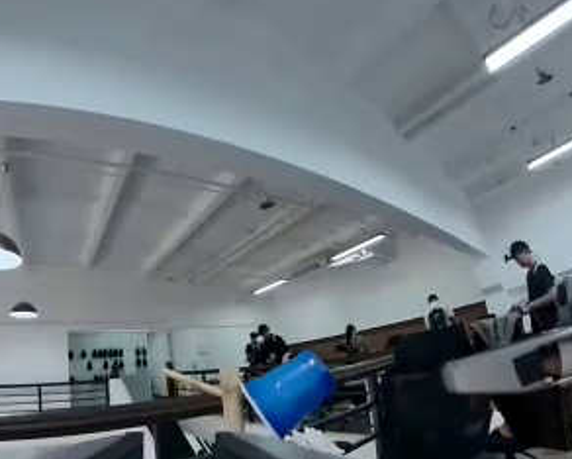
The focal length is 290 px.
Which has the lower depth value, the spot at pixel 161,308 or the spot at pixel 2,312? spot at pixel 2,312
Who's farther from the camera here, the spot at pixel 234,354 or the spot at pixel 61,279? spot at pixel 234,354
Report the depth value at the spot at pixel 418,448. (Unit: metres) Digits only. 1.03
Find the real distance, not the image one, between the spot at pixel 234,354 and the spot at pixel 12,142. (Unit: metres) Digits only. 6.11
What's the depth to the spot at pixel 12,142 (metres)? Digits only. 2.26
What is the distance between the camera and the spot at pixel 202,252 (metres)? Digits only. 6.11
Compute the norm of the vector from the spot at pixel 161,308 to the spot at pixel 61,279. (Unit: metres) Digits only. 2.50
